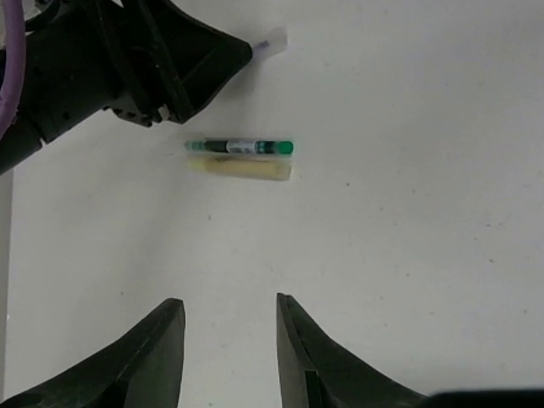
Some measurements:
The camera sees the point at (126, 183) at a depth of 19.0 inches.
A string stretched from the point at (236, 320) to the point at (126, 183) would measure 7.9 inches.
Comparing the point at (466, 352) with the point at (380, 242), the nearer to the camera is the point at (466, 352).
The estimated depth of the point at (334, 298) from the camera is 12.0 inches.
The straight-line distance between the point at (380, 242) and the point at (334, 298) is 1.8 inches.
